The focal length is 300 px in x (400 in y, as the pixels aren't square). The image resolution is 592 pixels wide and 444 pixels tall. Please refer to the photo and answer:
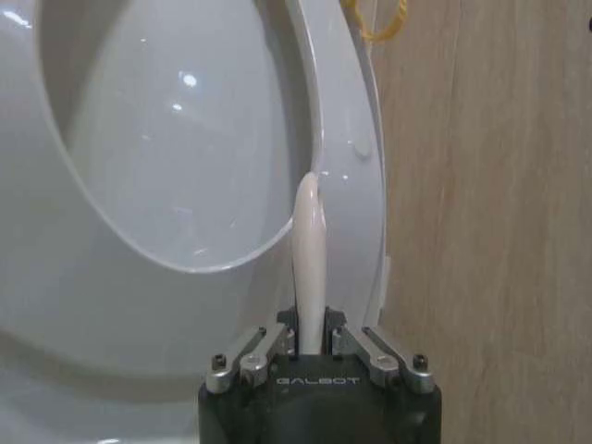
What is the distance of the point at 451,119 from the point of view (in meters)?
0.598

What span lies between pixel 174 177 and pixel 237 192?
0.185ft

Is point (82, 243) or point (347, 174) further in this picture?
point (347, 174)

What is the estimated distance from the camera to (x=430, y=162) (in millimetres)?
616

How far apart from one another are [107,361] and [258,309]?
0.107m

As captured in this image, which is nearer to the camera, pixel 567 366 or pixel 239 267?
pixel 239 267

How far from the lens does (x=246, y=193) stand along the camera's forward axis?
29.1 centimetres

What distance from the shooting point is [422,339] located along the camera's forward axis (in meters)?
0.550

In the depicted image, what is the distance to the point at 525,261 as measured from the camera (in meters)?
0.445

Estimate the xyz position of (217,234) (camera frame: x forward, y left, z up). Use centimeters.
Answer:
(27.1, 7.0, -0.5)

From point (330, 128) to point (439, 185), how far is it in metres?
0.396

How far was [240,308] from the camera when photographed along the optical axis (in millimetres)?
236

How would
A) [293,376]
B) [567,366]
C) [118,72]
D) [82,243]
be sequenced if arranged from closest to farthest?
[293,376]
[82,243]
[118,72]
[567,366]

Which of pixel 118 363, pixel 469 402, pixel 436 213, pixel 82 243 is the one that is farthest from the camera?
pixel 436 213

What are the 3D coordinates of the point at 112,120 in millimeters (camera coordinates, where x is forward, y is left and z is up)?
(239, 146, 63)

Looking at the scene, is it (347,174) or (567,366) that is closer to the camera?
(347,174)

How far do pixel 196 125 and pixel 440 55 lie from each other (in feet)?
1.946

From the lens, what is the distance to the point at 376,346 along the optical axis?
139mm

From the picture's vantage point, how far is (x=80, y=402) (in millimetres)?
210

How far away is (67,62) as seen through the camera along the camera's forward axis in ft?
0.707

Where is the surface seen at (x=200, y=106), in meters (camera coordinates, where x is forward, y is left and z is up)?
(0.284, 0.090, 0.085)

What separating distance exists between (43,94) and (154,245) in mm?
106

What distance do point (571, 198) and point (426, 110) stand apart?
11.86 inches
